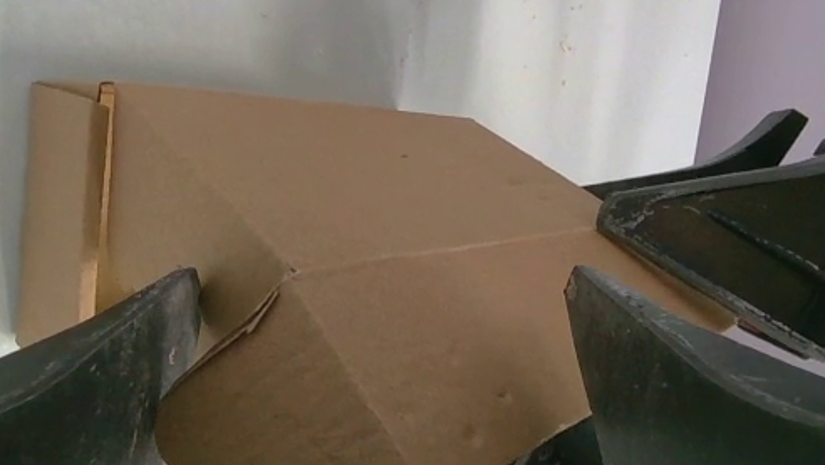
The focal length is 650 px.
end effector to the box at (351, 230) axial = 6 millimeters
